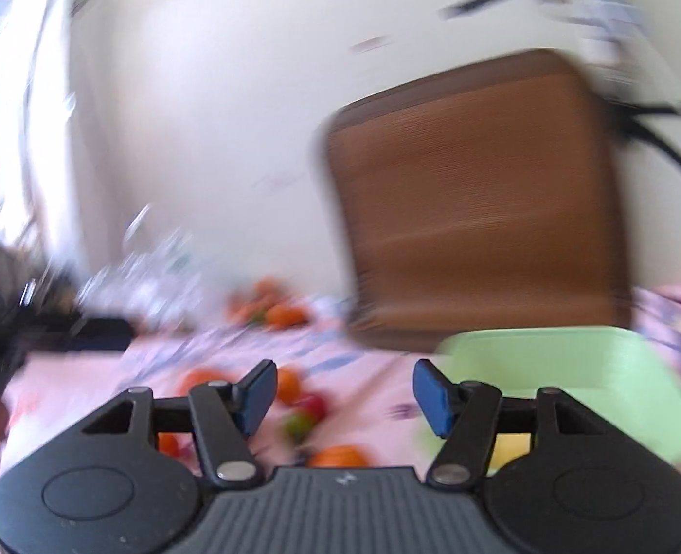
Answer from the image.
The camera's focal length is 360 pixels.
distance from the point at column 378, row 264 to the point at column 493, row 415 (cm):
42.8
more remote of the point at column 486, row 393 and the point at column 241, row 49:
point at column 241, row 49
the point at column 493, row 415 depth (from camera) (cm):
7.5
